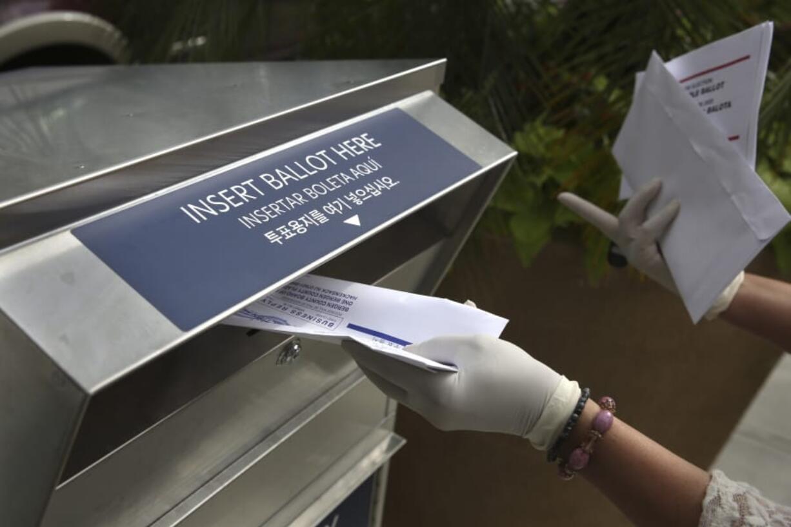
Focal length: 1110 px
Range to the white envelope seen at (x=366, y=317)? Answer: That's 70.8 centimeters.
